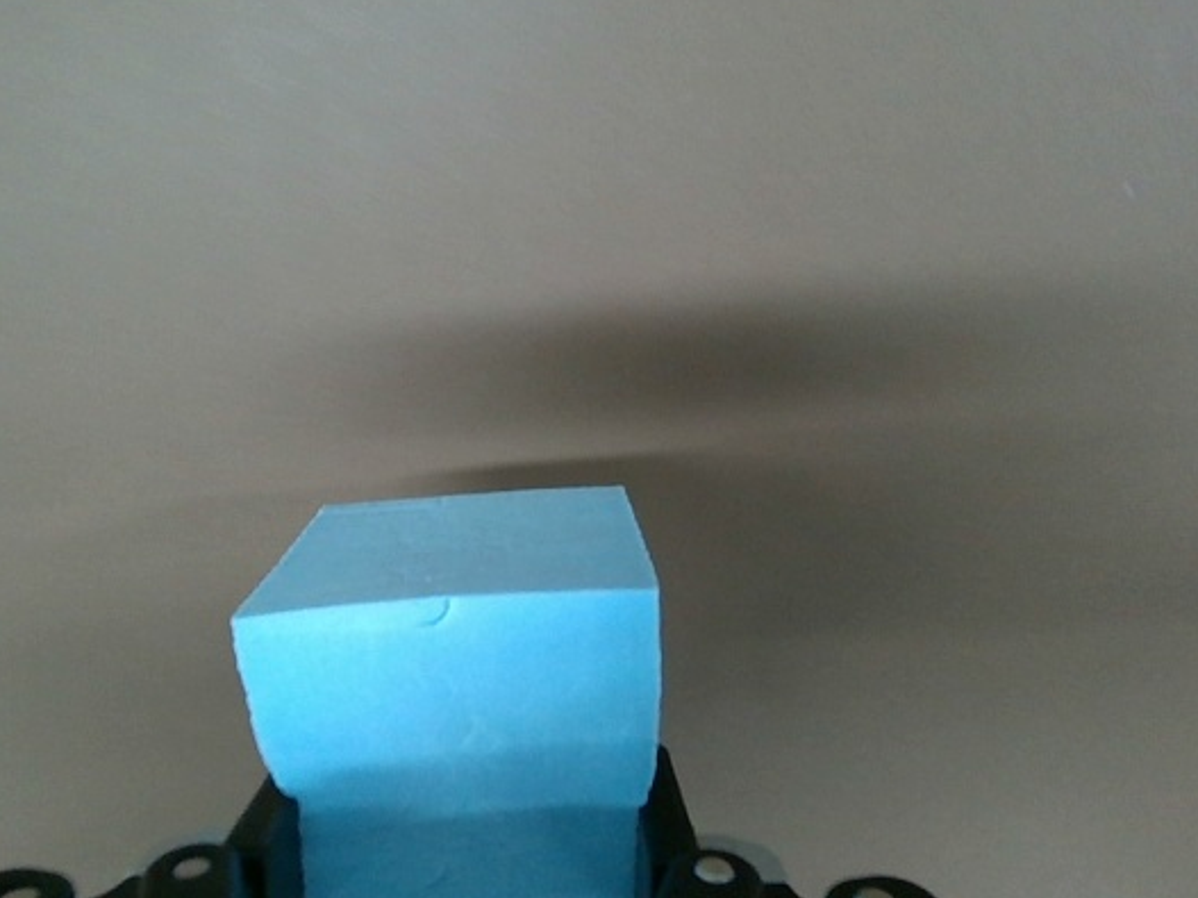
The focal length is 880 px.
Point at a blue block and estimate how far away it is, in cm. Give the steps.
Pixel: (451, 653)
Edge pixels: (257, 741), (659, 714)
Apparent span = √((659 - 257)² + (741 - 714)²) = 403 px
True span ≈ 6.0 cm
Distance from the camera = focal length × true span / apparent span = 880 × 6.0 / 403 = 13.1 cm
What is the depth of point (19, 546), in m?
0.240
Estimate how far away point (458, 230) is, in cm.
21.5
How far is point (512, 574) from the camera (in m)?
0.134
